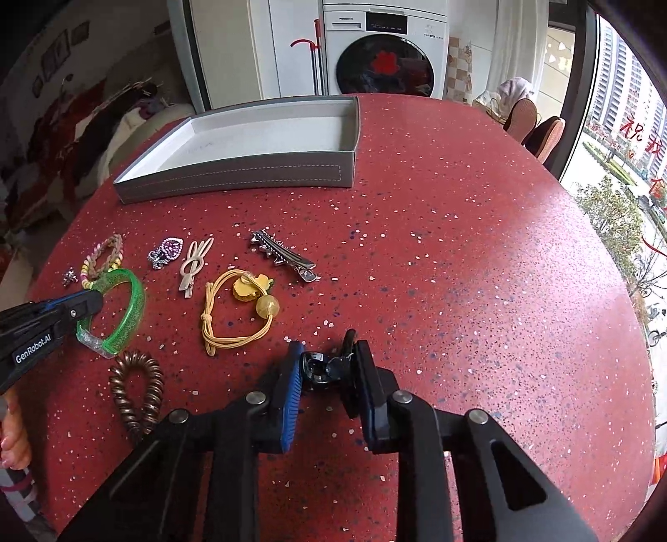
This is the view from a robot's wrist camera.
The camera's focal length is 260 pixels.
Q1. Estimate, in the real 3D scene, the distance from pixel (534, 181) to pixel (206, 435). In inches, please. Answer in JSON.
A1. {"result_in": 15.6}

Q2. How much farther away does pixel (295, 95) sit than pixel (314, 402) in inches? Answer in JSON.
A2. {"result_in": 39.3}

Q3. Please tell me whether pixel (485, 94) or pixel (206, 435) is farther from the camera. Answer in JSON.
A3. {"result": "pixel (485, 94)"}

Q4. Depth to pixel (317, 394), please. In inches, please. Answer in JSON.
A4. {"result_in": 4.7}

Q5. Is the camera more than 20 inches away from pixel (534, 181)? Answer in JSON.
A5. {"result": false}

